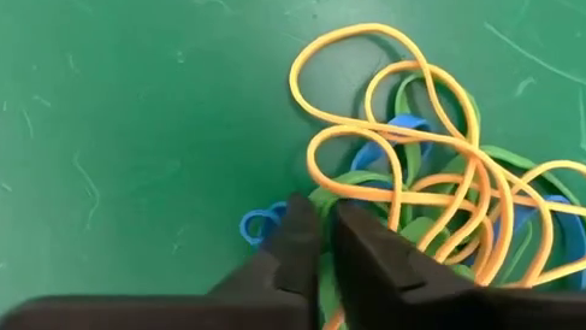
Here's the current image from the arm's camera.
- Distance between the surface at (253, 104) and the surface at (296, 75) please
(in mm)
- 16 mm.
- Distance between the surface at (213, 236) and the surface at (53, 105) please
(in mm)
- 64 mm.
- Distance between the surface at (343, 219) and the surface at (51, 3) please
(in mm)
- 108 mm.
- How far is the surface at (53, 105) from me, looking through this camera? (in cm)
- 11.8 cm.
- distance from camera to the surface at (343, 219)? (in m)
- 0.095 m.
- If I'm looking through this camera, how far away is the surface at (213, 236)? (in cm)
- 12.5 cm.
